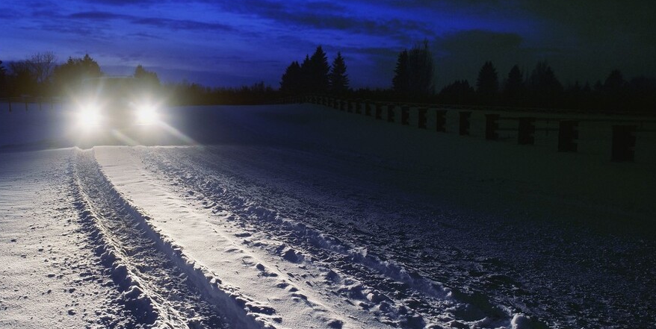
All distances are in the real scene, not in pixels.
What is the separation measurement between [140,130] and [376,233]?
1393 cm

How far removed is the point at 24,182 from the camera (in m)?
7.52

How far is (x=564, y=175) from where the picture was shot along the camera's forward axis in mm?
9364

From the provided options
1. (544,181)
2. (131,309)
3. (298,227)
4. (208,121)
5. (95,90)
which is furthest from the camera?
(208,121)

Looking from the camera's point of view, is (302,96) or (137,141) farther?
(302,96)

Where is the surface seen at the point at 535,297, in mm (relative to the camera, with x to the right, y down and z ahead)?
(1606, 1039, 3851)

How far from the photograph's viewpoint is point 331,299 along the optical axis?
360 centimetres

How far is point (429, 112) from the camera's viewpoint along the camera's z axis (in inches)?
1460

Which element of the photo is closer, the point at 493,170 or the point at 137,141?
the point at 493,170

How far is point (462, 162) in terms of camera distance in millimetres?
11082

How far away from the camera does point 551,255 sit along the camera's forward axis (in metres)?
4.77

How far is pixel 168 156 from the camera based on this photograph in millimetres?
10619

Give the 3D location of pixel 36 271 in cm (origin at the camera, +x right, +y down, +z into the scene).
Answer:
(-253, 94, 384)

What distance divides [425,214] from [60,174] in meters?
6.47

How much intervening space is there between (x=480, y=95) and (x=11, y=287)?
56736mm

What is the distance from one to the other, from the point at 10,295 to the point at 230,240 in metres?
2.00

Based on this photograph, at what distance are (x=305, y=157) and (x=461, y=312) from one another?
8047mm

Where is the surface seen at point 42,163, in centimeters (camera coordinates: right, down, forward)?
(-610, -1, 945)

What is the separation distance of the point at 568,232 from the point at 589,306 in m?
1.93

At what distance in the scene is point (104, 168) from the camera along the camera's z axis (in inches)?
340

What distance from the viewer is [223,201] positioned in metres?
6.44

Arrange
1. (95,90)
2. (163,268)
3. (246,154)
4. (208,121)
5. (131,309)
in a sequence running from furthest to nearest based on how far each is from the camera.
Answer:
1. (208,121)
2. (95,90)
3. (246,154)
4. (163,268)
5. (131,309)

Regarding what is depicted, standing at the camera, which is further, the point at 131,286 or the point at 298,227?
the point at 298,227
